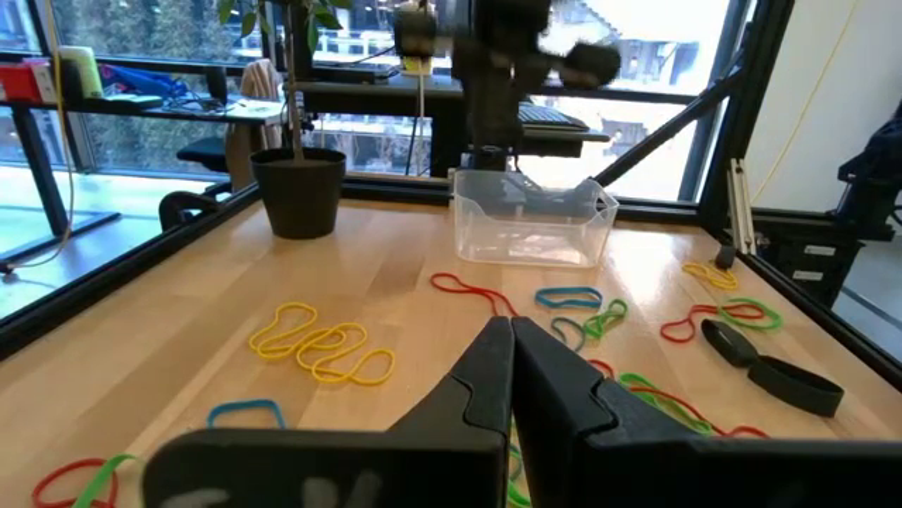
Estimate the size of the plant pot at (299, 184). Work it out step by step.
Real size ~ 9.5 cm
Edges: (261, 193), (340, 193)
Apparent size = 340 - 261 = 79 px
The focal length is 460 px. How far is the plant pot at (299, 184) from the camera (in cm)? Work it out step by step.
Depth = focal length * real size / apparent size = 460 * 9.5 / 79 = 55.3 cm
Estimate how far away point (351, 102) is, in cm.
114.4
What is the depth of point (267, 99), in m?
2.500
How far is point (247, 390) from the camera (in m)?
0.330
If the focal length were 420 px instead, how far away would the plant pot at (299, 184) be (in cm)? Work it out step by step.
Depth = focal length * real size / apparent size = 420 * 9.5 / 79 = 50.5 cm
